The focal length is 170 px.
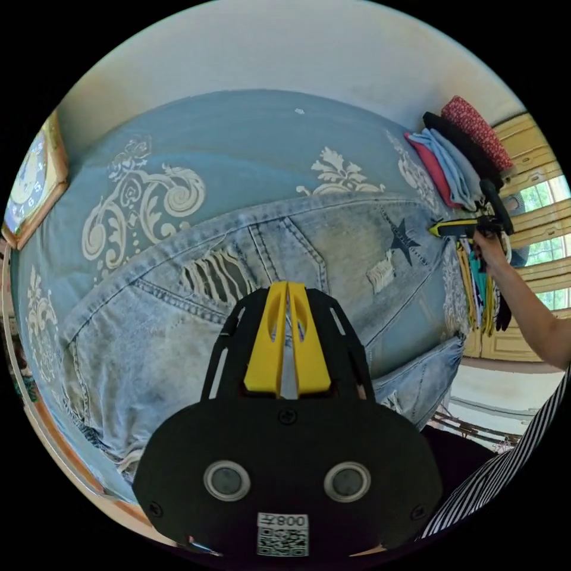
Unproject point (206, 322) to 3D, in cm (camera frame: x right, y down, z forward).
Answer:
(-10.0, 3.9, 19.0)

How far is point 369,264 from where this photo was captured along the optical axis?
0.285m

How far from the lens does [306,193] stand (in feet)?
0.847

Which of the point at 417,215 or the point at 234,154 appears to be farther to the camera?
the point at 417,215

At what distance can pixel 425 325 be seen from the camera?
0.340 m

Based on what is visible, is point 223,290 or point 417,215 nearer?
point 223,290

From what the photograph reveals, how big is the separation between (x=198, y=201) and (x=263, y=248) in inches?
4.92

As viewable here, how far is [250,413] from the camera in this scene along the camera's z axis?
4.8 centimetres

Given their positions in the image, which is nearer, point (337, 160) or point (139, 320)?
point (139, 320)

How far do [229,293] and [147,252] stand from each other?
0.434ft

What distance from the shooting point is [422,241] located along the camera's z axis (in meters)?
0.349

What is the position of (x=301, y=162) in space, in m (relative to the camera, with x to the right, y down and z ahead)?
(0.027, -0.244, 0.262)

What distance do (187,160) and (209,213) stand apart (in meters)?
0.125

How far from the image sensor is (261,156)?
240mm

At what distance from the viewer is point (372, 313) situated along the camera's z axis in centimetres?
27.9

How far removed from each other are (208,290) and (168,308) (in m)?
0.058

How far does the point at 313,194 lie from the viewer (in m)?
0.262

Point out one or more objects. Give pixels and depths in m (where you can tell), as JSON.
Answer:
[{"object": "wooden clock", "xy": [33, 178]}, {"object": "light blue jeans", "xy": [178, 309], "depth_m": 0.182}, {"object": "blue patterned bedspread", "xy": [238, 137]}]
